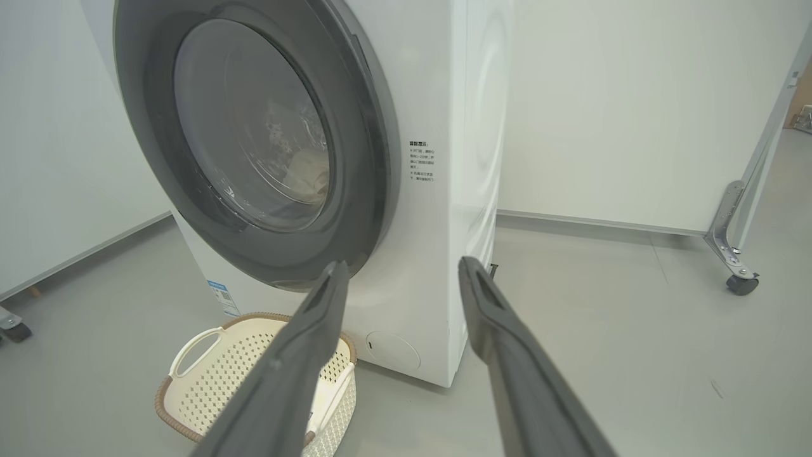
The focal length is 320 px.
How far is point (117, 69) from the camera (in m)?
0.450
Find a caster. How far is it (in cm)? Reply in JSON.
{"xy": [743, 286], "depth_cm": 74.3}
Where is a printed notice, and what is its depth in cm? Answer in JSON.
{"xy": [421, 154], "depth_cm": 35.8}
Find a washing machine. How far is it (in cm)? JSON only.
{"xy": [368, 194], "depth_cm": 36.8}
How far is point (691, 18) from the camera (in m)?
0.679
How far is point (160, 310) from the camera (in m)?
0.872
